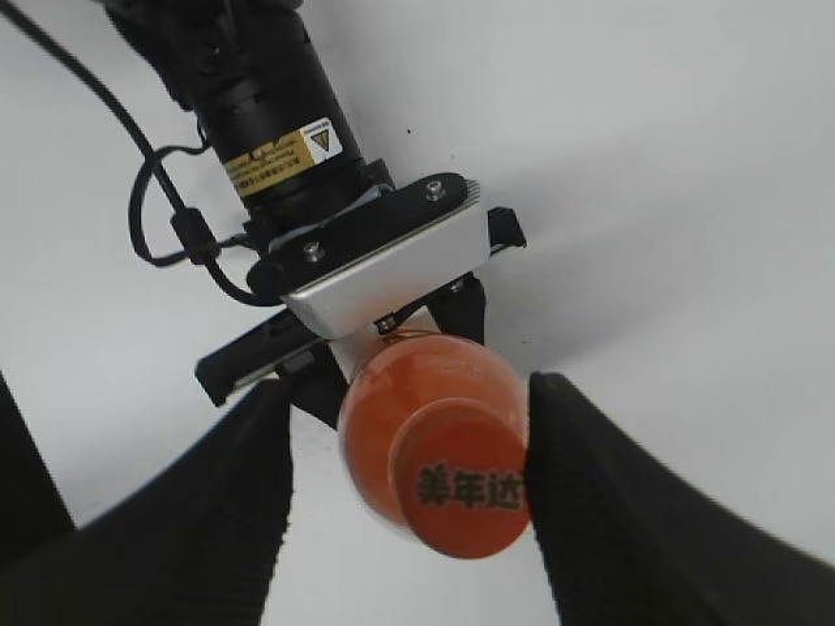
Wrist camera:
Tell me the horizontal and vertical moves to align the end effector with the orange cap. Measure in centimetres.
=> right 0.9; down 1.0
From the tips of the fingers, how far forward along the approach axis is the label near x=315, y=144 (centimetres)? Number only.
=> 15.3
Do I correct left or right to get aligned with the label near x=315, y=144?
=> left
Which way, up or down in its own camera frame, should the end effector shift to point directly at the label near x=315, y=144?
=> up
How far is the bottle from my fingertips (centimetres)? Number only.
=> 1.2
